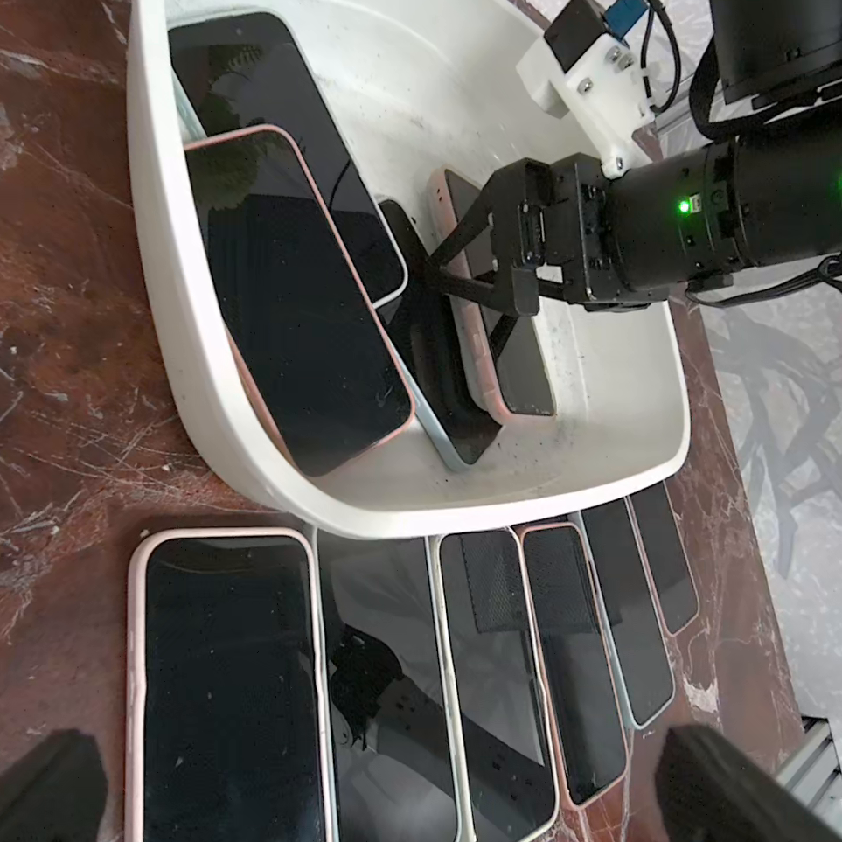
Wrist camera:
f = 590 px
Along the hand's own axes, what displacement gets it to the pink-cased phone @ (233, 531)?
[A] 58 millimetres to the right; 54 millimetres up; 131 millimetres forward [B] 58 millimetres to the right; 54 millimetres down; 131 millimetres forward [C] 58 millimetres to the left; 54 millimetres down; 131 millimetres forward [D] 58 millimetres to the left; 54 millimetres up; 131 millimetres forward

C

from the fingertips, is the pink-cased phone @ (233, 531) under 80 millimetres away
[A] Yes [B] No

B

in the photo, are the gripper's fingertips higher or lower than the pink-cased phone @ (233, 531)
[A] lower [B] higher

A

